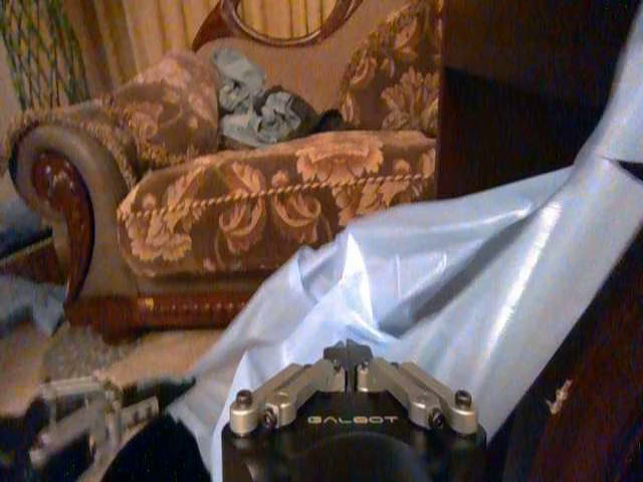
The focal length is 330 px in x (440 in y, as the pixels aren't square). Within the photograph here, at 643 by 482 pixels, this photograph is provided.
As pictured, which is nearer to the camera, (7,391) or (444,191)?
(444,191)

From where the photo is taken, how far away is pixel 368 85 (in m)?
1.369

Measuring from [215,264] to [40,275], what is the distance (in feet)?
3.112

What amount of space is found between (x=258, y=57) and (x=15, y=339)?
1344mm

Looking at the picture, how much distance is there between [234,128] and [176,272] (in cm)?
56.9

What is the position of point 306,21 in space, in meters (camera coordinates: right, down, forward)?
(-0.121, -1.104, 2.106)

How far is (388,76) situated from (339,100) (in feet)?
0.724

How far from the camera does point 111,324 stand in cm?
111.3

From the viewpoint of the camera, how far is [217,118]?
1.290 metres

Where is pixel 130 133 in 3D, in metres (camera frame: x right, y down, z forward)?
(-0.591, -0.262, 0.978)

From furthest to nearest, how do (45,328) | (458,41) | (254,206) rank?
(45,328)
(254,206)
(458,41)

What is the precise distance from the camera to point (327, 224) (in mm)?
880

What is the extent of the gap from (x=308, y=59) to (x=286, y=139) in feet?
1.442

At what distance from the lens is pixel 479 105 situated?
0.434m

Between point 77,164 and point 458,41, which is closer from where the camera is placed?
point 458,41

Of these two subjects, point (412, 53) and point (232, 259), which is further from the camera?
point (412, 53)

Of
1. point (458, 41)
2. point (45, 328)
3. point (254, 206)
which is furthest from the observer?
point (45, 328)

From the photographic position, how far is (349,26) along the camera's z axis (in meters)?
1.612

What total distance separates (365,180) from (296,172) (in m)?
0.187

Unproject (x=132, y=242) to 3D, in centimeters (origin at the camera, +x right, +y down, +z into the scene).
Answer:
(-55.7, -1.3, 93.4)

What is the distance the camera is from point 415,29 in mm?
1352

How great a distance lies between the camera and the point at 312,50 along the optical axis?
1639mm

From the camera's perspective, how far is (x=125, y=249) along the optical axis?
94.4cm
